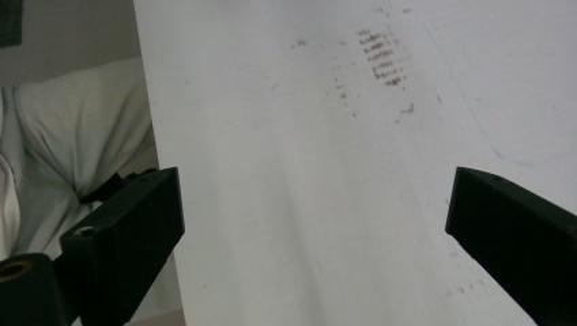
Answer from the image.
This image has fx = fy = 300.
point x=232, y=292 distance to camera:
24 centimetres.
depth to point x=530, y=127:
28 centimetres.
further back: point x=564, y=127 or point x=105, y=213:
Point x=564, y=127.
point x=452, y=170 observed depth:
27 centimetres.
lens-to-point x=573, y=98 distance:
29 centimetres.
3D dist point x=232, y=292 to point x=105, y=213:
19 centimetres.
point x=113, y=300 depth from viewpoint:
6 centimetres.
